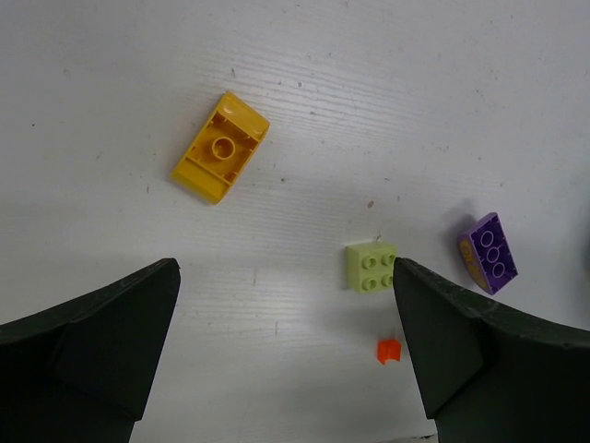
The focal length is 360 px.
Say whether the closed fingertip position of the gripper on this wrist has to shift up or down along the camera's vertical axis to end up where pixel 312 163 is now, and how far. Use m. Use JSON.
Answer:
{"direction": "up", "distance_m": 0.059}

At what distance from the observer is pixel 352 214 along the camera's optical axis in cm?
26.5

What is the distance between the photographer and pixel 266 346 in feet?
0.856

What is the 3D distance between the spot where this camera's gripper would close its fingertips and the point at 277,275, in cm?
10.6

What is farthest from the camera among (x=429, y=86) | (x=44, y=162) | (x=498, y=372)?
(x=429, y=86)

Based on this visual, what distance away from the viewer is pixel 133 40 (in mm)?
199

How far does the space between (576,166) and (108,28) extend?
15.54 inches

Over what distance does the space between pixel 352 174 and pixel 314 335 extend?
0.123 metres

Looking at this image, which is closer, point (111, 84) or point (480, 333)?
point (480, 333)

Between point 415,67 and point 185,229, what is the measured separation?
0.198 m

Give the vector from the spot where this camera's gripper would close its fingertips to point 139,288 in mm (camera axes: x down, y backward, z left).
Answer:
(3, 35, 45)

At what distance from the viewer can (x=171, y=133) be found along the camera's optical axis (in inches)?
8.42

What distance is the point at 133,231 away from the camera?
21.7 cm

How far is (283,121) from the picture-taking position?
0.235m

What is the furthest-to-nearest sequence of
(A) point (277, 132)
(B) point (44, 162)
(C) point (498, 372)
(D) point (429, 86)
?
1. (D) point (429, 86)
2. (A) point (277, 132)
3. (B) point (44, 162)
4. (C) point (498, 372)

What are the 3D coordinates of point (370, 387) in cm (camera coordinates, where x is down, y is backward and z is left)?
(13.4, -30.0, -6.1)

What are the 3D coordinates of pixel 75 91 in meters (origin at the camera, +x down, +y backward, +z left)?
(-0.073, -0.194, 0.121)

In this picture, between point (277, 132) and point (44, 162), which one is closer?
point (44, 162)

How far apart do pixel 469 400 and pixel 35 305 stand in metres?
0.227

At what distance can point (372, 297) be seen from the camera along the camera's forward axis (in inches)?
11.19

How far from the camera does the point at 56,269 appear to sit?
0.677ft

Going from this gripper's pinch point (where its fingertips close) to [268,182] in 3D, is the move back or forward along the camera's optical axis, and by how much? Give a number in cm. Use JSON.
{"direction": "forward", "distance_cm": 9.0}

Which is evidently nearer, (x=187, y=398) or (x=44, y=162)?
(x=44, y=162)

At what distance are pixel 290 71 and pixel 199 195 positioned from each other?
0.098 m

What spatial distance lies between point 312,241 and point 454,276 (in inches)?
5.48

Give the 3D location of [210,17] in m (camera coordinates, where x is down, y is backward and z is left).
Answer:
(-0.122, -0.210, 0.051)

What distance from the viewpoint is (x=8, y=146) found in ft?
0.619
